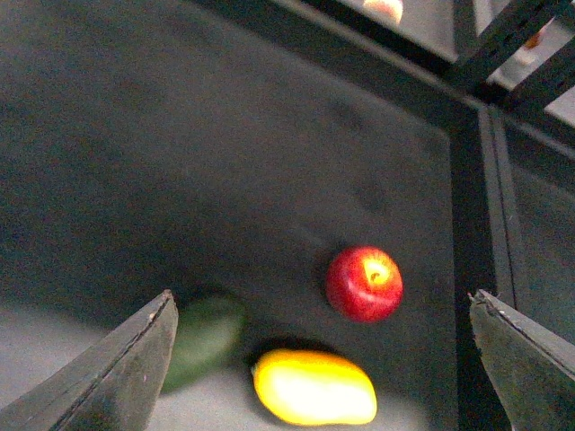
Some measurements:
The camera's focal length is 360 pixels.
A grasp on the red apple requires a jaw opening of about 8.7 cm.
The distance between the lens and the mango is 32.3 cm.
The red apple sits 38.2 cm from the camera.
